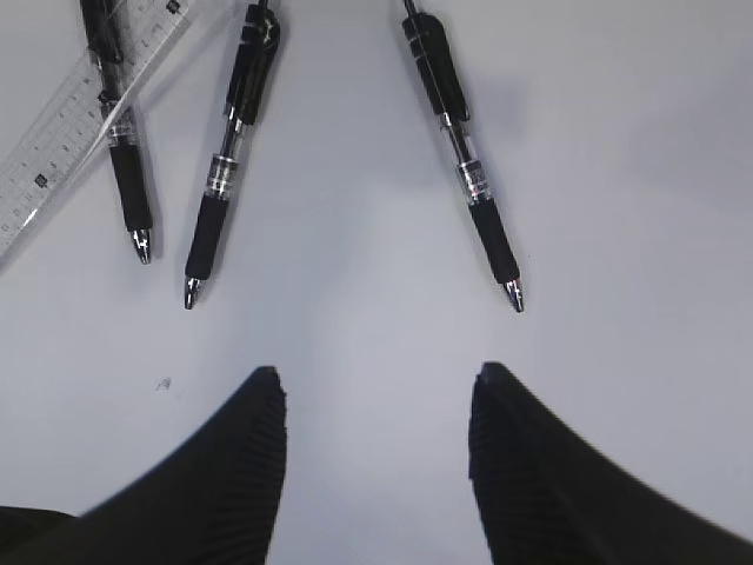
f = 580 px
Report the horizontal and vertical correction that brings the gripper in line with the ruler. I need it in centimeters. Digits only. Count right and down as positive.
-13.1, -2.0
What is the forward (approach-axis) distance from the jaw tips to the ruler in centimeters? Digits only.
16.5
